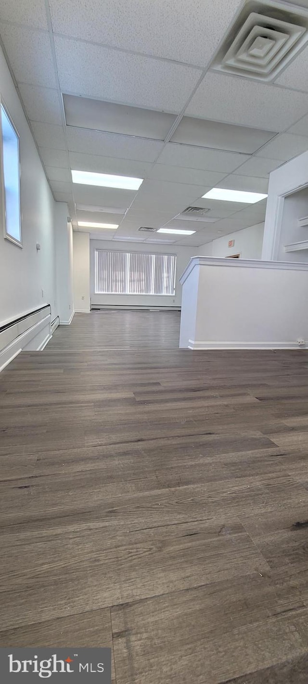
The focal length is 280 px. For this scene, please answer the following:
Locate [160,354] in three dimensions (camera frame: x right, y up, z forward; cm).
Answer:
(8, -14, 318)

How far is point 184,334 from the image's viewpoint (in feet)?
12.9

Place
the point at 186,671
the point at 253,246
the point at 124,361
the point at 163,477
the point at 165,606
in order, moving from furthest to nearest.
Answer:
1. the point at 253,246
2. the point at 124,361
3. the point at 163,477
4. the point at 165,606
5. the point at 186,671

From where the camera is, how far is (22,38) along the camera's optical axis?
80.8 inches

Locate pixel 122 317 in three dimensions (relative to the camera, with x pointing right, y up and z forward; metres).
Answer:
(-0.96, 0.75, 8.62)

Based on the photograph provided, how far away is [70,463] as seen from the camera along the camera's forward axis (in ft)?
3.90

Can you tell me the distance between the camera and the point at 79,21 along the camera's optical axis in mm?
1902

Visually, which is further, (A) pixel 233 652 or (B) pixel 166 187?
(B) pixel 166 187

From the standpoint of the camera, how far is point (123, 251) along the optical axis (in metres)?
11.0

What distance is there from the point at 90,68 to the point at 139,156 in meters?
1.53

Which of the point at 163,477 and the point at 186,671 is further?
the point at 163,477

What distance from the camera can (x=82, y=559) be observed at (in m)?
0.77

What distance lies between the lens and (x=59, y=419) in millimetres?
1558

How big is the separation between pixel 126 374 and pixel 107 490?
4.69ft

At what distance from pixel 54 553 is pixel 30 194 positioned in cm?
367

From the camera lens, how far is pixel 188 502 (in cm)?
100

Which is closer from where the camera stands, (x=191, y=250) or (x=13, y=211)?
(x=13, y=211)

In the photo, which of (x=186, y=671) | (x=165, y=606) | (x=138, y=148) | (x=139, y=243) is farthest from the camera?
(x=139, y=243)

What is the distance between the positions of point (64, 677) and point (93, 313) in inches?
372

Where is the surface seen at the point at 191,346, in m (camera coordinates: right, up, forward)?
(0.47, -0.05, 3.55)

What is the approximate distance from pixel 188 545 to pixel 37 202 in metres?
4.27

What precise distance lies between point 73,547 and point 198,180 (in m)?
5.05

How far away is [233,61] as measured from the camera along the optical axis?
86.4 inches
